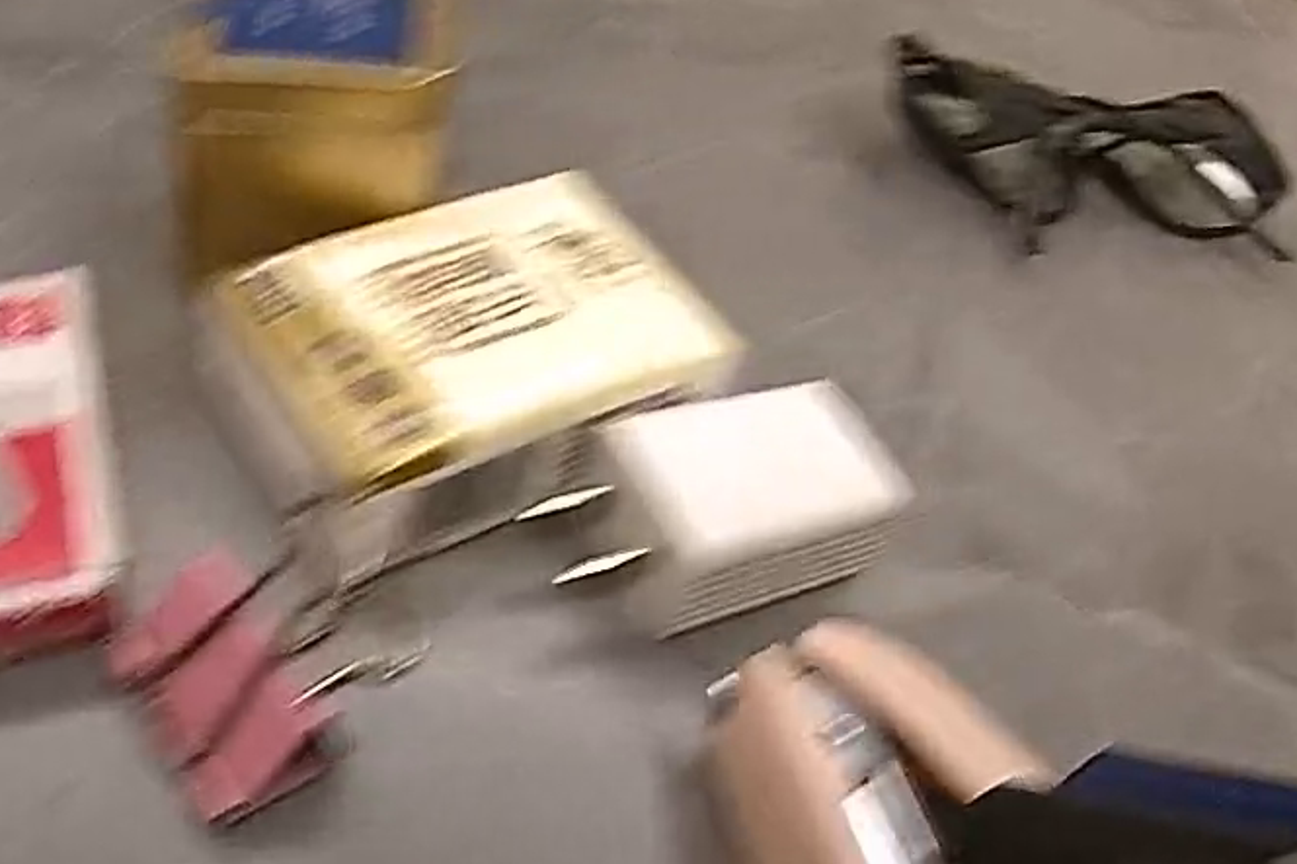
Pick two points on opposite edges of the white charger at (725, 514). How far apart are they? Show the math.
Real span ~ 3.4 cm
Endpoints: (690, 402), (756, 608)
Span in pixels = sqrt((756 - 690)**2 + (608 - 402)**2) = 216 px
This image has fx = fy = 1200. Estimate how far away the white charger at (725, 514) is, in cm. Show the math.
Depth = focal length * real span / span in pixels = 1200 * 3.4 / 216 = 18.9 cm
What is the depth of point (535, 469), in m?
0.183
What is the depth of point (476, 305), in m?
0.186
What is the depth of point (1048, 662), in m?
0.196
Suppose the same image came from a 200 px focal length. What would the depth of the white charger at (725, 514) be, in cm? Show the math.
Depth = focal length * real span / span in pixels = 200 * 3.4 / 216 = 3.1 cm
